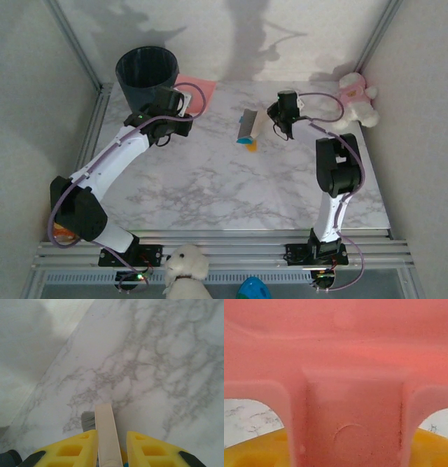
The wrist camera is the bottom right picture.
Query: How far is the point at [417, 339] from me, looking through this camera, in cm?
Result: 8.6 cm.
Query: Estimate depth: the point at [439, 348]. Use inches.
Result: 3.2 in.
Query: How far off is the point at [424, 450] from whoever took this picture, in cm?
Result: 7.3 cm.
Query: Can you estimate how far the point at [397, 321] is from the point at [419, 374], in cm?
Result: 2.8 cm.
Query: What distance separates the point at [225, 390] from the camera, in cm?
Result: 6.3 cm.
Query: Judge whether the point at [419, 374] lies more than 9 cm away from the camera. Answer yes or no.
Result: No.
